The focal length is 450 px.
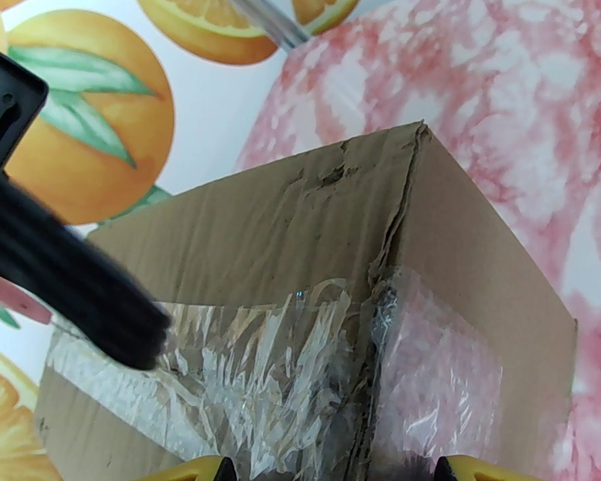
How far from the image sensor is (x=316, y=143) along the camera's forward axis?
1.525 feet

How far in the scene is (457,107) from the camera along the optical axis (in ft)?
1.12

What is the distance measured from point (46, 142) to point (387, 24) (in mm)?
419

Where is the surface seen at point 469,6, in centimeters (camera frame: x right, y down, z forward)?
(17.3, -24.9, 40.4)

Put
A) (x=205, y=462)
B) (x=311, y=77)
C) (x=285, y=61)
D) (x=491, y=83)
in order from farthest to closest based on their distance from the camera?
(x=285, y=61) → (x=311, y=77) → (x=491, y=83) → (x=205, y=462)

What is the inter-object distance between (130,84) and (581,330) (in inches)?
20.82

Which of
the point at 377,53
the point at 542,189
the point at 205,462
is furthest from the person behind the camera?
the point at 377,53

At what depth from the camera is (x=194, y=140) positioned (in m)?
0.57

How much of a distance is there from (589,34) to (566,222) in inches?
7.01

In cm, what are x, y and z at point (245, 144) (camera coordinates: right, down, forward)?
(-7.4, -12.6, 59.0)

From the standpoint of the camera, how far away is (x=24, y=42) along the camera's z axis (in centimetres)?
40.6

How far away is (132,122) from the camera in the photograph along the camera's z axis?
0.51m

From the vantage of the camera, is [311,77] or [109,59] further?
[311,77]

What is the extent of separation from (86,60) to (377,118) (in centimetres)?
34.9

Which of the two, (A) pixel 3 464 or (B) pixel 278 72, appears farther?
(B) pixel 278 72

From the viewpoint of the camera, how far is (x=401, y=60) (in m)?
0.44

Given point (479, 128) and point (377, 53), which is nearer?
point (479, 128)

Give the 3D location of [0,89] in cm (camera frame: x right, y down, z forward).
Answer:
(-8.5, -4.2, 9.8)

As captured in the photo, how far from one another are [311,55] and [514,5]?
309mm

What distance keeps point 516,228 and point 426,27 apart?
0.955ft

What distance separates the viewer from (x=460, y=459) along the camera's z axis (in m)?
0.08

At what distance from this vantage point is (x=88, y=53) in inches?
18.32

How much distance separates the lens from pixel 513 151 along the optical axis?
0.28 meters
